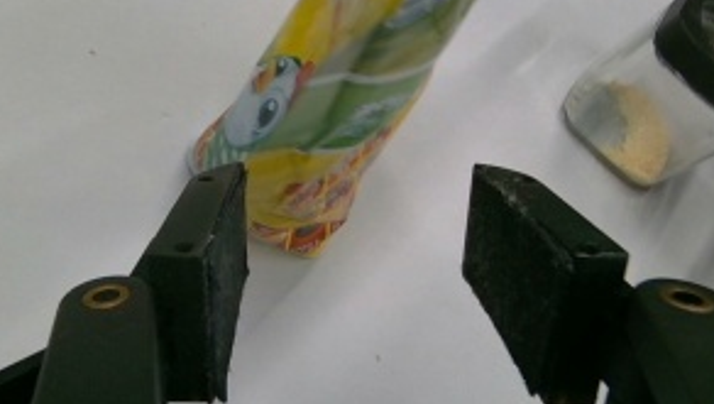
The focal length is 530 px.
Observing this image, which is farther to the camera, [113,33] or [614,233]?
[614,233]

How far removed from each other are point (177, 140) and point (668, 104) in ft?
0.81

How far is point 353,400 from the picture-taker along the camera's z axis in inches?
8.14

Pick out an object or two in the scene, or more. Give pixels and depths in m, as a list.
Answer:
- pouch [348,77]: 0.153 m

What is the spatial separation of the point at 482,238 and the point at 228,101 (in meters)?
0.17

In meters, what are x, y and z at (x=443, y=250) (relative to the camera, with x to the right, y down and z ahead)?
(0.040, 0.023, 0.256)

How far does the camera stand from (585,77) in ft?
1.08

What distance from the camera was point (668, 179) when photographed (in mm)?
354

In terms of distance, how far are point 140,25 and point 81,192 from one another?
8.8 centimetres

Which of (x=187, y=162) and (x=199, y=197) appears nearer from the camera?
(x=199, y=197)

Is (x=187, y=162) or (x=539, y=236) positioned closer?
(x=539, y=236)

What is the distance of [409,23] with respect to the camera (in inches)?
5.57

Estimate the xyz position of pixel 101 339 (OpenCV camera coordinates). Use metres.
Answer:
(-0.030, 0.016, 0.060)

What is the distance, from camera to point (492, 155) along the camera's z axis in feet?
0.97

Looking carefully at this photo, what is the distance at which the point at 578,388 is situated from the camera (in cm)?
8.2

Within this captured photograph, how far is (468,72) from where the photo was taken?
1.038 ft

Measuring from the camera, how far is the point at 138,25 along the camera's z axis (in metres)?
0.23

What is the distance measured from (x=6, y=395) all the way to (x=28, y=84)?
0.18 m
